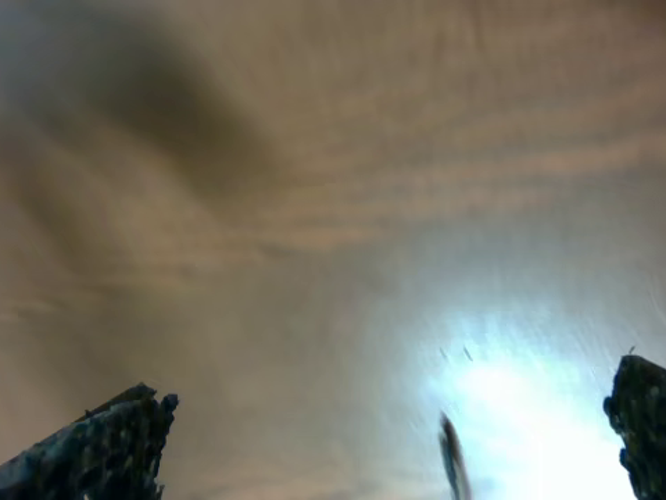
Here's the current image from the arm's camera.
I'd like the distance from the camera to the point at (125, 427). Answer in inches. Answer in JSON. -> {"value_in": 3.4}
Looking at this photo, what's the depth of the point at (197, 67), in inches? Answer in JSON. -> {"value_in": 12.5}
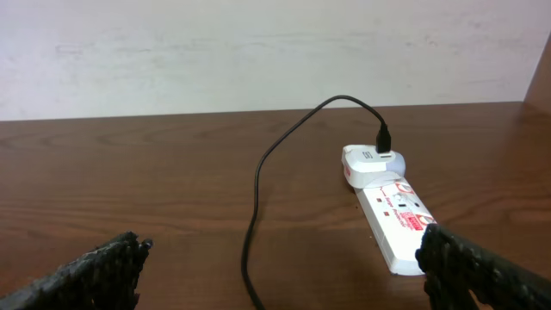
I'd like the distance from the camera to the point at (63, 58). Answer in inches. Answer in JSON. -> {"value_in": 21.8}
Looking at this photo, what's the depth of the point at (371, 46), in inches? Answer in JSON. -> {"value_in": 21.9}
